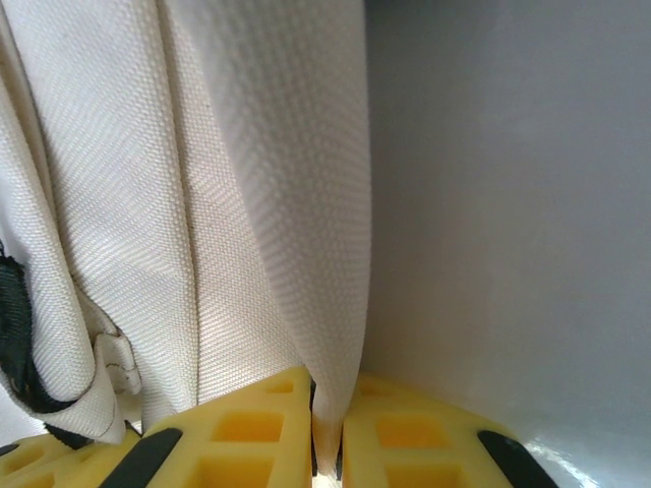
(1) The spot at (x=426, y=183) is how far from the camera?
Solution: I'd estimate 62 millimetres.
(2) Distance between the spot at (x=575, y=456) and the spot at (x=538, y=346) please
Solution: Roughly 24 millimetres.
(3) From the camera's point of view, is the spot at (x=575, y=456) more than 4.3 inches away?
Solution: no
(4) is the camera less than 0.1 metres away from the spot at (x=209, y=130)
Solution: yes
